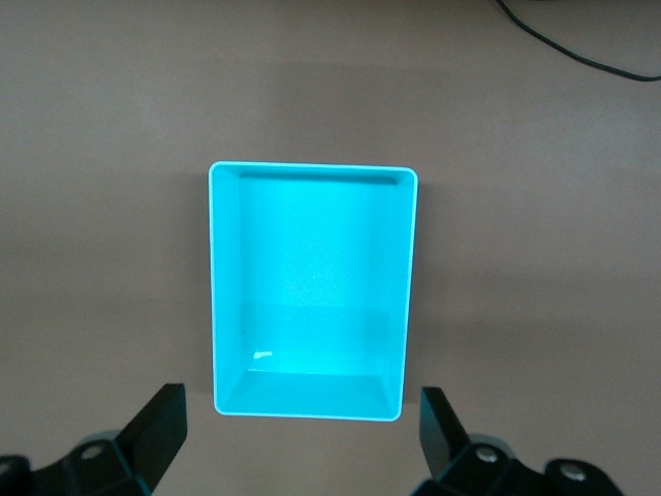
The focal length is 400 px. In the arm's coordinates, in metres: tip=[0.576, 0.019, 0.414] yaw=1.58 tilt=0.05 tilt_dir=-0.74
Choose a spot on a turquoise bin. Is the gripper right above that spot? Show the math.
Turquoise bin: at (313, 240)
Spot straight below the gripper: (331, 248)
Gap right in the picture ≈ -0.026 m
Gap up in the picture ≈ 0.012 m
Picture right, in the arm's axes = (cos(yaw), sin(yaw)) = (cos(1.58), sin(1.58)) = (-0.009, 1.000)
Picture up, in the arm's axes = (-sin(yaw), cos(yaw)) = (-1.000, -0.009)
Move = gap right × picture right + gap up × picture up = -0.026 × (-0.009, 1.000) + 0.012 × (-1.000, -0.009) = (-0.012, -0.026) m
New position = tip + move = (0.576, 0.019) + (-0.012, -0.026) = (0.564, -0.007) m
Distance to move = √((-0.012)² + (-0.026)²) = 0.029 m
Lined up (within 0.02 m)? 0.029 ≥ 0.02, so no
